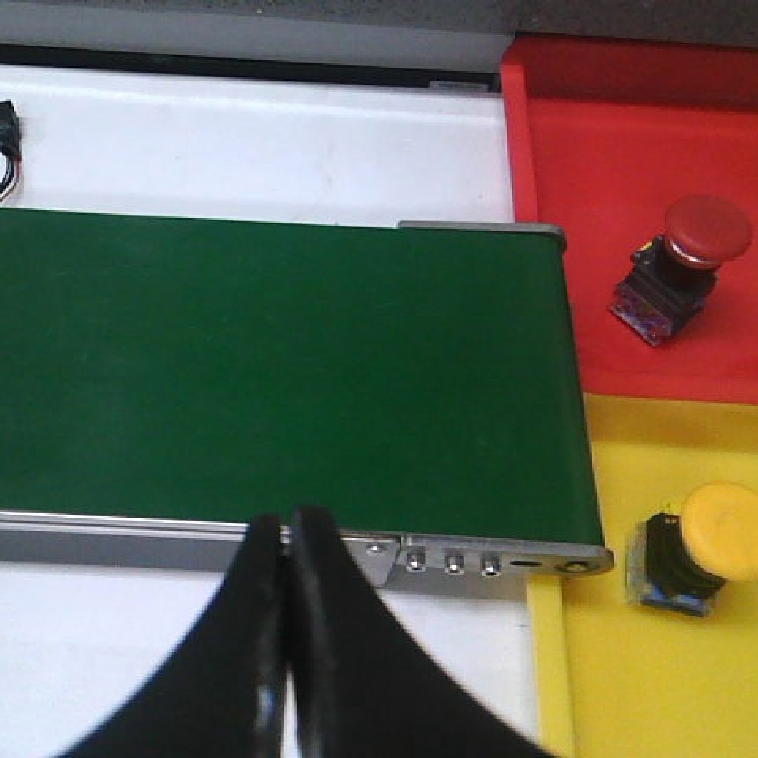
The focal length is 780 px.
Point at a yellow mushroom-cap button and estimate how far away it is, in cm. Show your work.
Location: (736, 537)
Opposite edges: (734, 484), (734, 580)
Size in the image = 580 - 484 = 96 px
True size ≈ 3.6 cm
Distance = focal length · true size / size in the image = 780 · 3.6 / 96 = 29.2 cm
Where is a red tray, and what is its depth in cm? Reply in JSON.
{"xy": [621, 127], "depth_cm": 49.2}
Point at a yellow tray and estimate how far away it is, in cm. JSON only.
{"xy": [634, 679], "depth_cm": 33.1}
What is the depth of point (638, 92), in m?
0.490
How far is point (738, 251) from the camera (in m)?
0.351
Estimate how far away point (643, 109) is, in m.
0.496
